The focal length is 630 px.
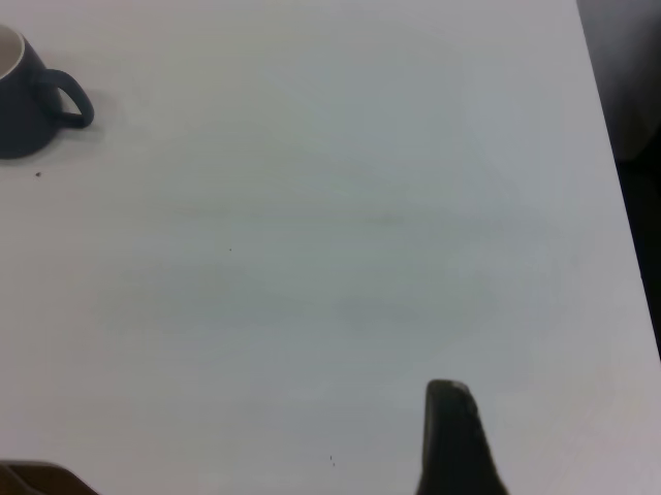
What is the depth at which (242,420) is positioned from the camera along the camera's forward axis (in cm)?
46.1

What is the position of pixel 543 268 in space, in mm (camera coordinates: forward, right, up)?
(527, 182, -13)

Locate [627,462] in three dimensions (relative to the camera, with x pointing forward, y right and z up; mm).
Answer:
(451, 215, -150)

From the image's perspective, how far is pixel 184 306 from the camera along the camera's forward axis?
50.4 centimetres

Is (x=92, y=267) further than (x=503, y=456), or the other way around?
(x=92, y=267)

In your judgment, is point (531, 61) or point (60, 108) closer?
point (60, 108)

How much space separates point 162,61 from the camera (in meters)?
0.634

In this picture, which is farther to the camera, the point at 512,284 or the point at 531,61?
the point at 531,61

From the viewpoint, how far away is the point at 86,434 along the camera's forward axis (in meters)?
0.454

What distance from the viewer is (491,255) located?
532 mm

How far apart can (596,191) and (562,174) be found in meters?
0.032

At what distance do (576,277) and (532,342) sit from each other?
0.241ft

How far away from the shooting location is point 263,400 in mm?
468

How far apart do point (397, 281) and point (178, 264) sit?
0.598 feet

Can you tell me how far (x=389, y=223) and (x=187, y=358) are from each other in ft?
0.670

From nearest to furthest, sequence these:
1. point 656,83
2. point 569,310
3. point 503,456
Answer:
1. point 503,456
2. point 569,310
3. point 656,83

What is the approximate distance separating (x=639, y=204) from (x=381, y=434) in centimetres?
50.5

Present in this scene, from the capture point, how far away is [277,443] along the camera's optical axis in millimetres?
453

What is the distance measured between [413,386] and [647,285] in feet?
1.261

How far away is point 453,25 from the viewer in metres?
0.666

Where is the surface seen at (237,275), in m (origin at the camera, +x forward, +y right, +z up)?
(0.518, -0.073, -0.019)

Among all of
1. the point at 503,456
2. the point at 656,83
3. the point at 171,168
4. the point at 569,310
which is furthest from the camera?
the point at 656,83

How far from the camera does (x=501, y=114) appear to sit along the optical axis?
1.993 feet
